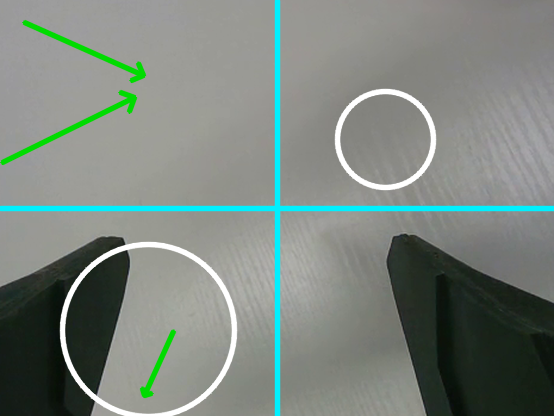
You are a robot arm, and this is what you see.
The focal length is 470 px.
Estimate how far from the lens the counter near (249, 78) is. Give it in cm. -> Maybe 25.8 cm.
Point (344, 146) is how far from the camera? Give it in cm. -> About 23.3 cm from the camera.
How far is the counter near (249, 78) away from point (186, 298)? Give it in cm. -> They're about 12.8 cm apart.
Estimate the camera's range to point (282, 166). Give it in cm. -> Somewhere near 24.6 cm.
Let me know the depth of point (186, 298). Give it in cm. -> It's 26.5 cm away.
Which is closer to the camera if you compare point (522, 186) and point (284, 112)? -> Closer: point (522, 186)
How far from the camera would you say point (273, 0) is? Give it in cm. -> Its depth is about 25.5 cm.
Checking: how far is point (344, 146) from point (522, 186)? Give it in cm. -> Somewhere around 8.2 cm.
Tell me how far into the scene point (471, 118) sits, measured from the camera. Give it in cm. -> It's 21.0 cm away.
